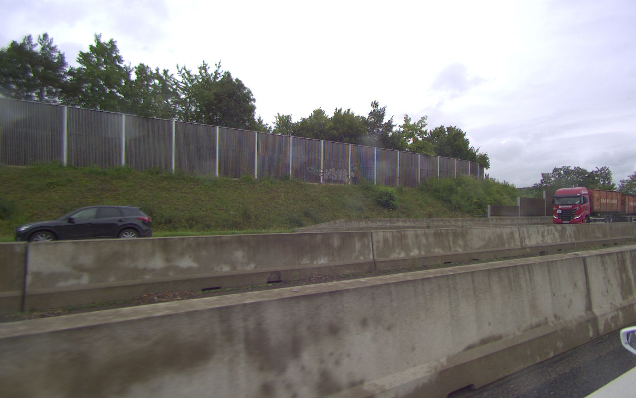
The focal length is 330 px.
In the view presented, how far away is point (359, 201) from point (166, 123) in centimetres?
2040

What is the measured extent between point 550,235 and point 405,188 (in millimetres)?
31716

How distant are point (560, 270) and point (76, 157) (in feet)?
107

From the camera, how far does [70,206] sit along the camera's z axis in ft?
72.4

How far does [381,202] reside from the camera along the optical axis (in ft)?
121

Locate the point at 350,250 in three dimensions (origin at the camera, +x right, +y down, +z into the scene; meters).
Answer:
(0.66, 1.03, 7.13)

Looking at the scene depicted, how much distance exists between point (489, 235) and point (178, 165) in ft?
92.1

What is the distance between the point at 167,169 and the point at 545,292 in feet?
98.6

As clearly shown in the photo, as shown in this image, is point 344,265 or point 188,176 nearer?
point 344,265

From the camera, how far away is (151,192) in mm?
26065

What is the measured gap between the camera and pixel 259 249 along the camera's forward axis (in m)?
6.12

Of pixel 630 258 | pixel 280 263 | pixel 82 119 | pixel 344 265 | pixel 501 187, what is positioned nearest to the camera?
pixel 630 258

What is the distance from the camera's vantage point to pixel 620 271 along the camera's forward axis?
14.4 ft

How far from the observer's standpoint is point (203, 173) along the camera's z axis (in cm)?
3023

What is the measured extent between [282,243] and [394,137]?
1872 inches

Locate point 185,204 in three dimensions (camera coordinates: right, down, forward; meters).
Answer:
(-10.81, 0.21, 26.10)

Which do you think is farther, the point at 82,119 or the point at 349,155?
the point at 349,155

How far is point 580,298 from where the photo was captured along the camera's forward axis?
12.5 feet

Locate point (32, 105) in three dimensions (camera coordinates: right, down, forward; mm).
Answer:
(-22351, -7138, 25357)

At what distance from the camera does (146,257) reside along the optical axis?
517 centimetres

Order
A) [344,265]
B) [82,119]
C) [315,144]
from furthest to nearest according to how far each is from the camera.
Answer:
[315,144], [82,119], [344,265]

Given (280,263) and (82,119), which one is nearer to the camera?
(280,263)

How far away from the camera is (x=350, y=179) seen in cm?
4059
